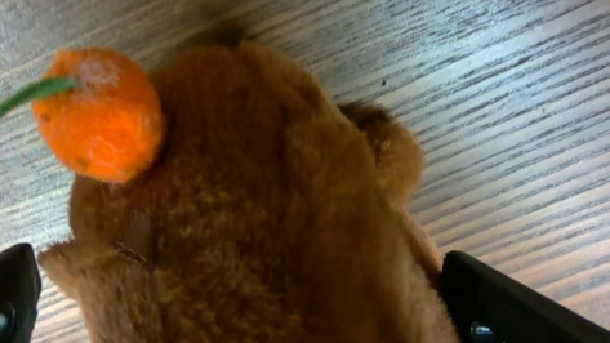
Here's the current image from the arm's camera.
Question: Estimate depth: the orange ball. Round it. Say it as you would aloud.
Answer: three inches

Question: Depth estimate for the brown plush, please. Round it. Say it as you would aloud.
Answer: three inches

